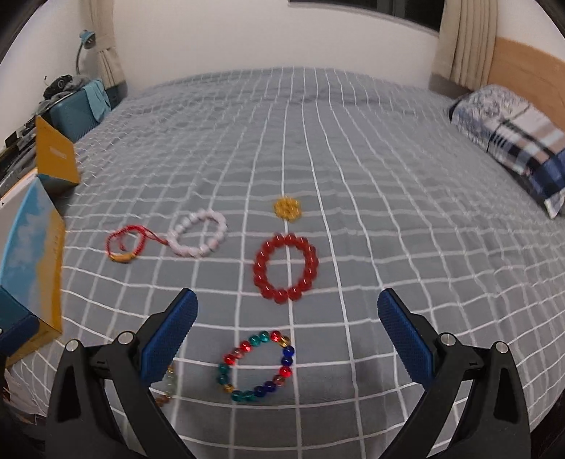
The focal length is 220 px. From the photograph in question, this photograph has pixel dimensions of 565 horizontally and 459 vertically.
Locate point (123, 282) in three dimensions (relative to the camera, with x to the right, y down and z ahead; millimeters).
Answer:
(-190, 62, 212)

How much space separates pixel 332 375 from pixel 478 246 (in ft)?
0.901

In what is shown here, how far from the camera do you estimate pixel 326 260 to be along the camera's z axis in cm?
23.3

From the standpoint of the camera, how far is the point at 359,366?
15.4cm

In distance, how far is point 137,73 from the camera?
0.833 m

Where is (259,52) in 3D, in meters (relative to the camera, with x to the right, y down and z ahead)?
(-0.120, -0.849, 0.828)

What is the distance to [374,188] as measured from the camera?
0.322 meters

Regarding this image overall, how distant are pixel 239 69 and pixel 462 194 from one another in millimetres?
1086

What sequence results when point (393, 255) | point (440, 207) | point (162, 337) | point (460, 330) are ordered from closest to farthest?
point (162, 337), point (460, 330), point (393, 255), point (440, 207)

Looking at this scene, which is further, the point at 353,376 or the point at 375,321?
the point at 375,321

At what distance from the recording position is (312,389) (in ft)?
0.467

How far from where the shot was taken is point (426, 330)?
7.0 cm

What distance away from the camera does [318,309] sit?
0.647ft

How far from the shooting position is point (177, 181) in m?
0.342

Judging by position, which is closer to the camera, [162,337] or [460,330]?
[162,337]

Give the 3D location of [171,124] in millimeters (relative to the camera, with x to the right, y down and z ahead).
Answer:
(-357, -334, 596)

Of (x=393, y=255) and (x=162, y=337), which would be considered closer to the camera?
(x=162, y=337)

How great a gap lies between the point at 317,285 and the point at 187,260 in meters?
0.142

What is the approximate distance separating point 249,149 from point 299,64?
2.607ft

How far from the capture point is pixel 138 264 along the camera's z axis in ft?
0.746

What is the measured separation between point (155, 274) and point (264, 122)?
0.479 metres

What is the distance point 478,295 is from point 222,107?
0.825 m

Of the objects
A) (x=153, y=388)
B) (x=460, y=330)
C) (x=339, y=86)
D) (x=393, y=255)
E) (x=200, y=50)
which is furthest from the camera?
(x=200, y=50)
